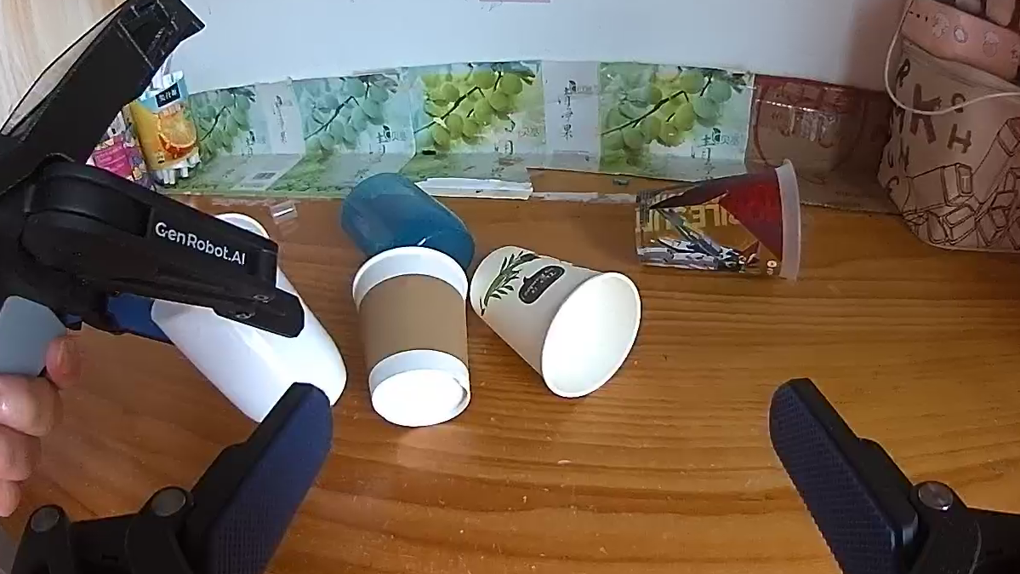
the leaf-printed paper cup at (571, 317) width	6 centimetres
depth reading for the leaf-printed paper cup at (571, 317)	26 centimetres
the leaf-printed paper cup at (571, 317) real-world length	10 centimetres
